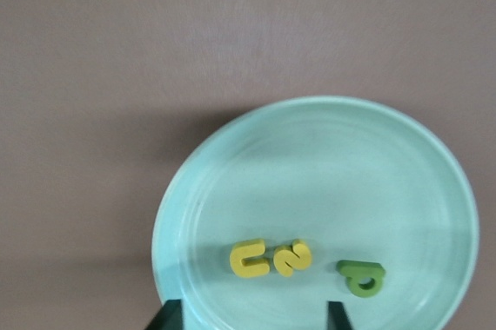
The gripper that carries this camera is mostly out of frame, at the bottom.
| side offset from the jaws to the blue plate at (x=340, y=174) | 50 mm to the right |
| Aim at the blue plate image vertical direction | up |
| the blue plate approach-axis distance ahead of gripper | 56 mm |
